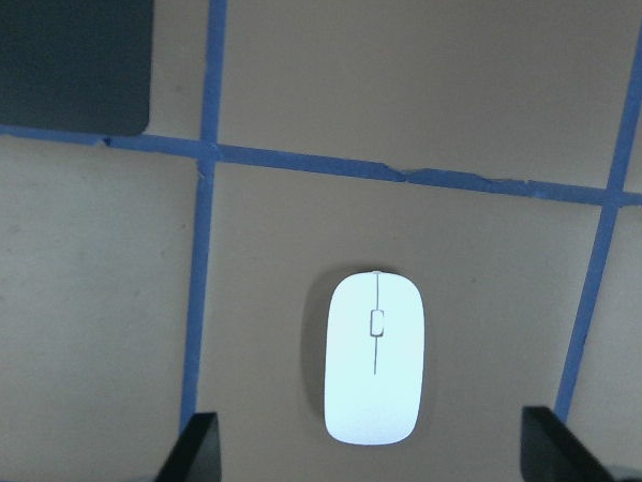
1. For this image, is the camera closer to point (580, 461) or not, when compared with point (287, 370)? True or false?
true
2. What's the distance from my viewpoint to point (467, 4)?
27.2 centimeters
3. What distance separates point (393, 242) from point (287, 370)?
10.7 centimeters
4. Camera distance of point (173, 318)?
31.4 centimeters
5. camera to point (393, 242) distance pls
30.1 centimeters
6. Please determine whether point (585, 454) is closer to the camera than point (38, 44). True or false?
true
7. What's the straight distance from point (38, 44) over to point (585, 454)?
31.6 centimeters
